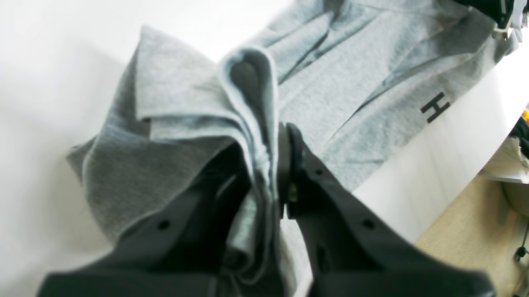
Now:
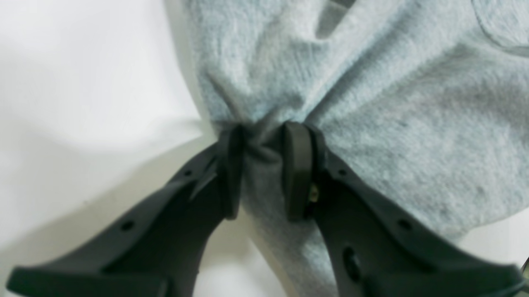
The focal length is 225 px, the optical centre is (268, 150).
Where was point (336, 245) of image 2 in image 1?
on the gripper
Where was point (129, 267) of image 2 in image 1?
on the gripper
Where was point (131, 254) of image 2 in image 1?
on the gripper
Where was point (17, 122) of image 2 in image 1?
out of view
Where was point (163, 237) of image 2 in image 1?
on the gripper
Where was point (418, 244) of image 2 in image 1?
on the gripper
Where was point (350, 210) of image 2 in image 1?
on the gripper
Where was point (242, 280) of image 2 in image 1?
out of view
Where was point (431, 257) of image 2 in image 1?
on the gripper
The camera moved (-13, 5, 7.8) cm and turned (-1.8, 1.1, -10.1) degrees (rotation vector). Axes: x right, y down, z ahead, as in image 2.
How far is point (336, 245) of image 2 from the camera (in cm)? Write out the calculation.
In image 1: it moves with the camera, so can't triangulate
Depth ≈ 8.1 cm
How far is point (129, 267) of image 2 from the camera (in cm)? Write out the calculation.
In image 1: it moves with the camera, so can't triangulate
Depth ≈ 5.1 cm
